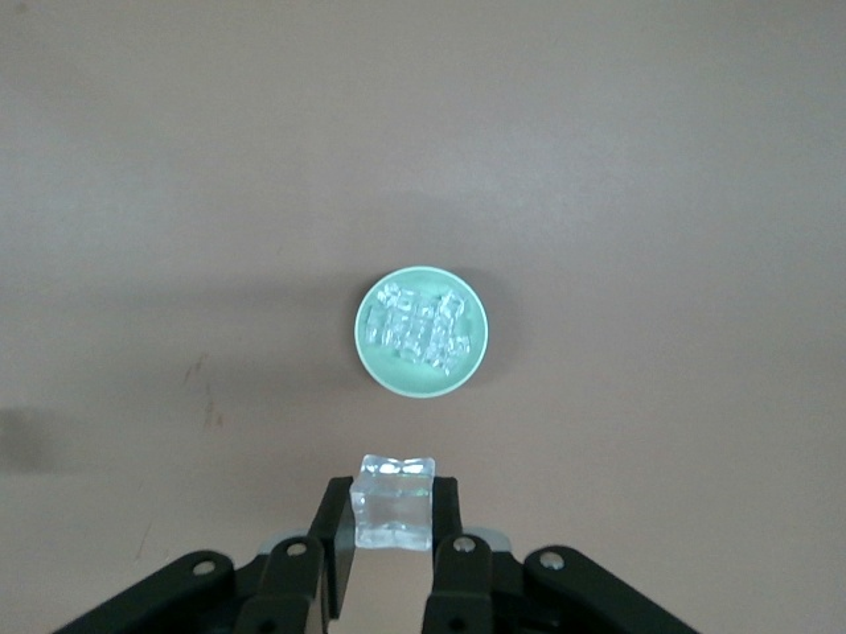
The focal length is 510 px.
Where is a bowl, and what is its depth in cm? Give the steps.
Pixel: (376, 361)
Endpoints: (354, 332), (488, 332)
Apparent span = 488 - 354 = 134 px
Real span ≈ 13.6 cm
Distance from the camera = focal length * real span / apparent span = 510 * 13.6 / 134 = 51.8 cm
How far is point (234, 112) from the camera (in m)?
0.535
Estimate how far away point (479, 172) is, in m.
0.540
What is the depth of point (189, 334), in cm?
57.8
